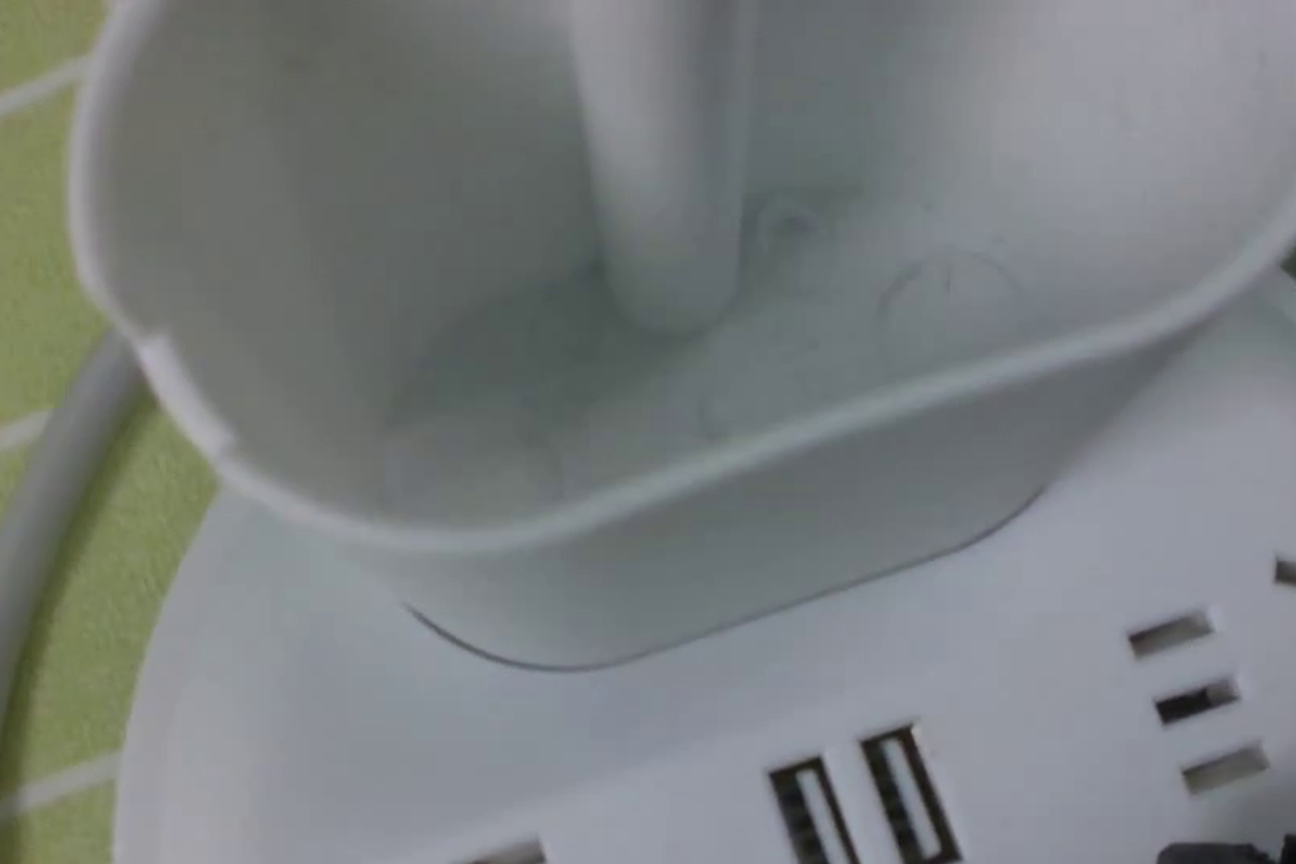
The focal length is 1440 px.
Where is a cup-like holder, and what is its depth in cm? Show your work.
Pixel: (654, 542)
Endpoints: (125, 333), (1194, 333)
Apparent span = 1194 - 125 = 1069 px
Physical span ~ 5.7 cm
Distance from the camera = focal length * physical span / apparent span = 1440 * 5.7 / 1069 = 7.7 cm
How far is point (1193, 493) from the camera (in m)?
0.131
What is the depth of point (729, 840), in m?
0.124
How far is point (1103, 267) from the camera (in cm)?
11.9
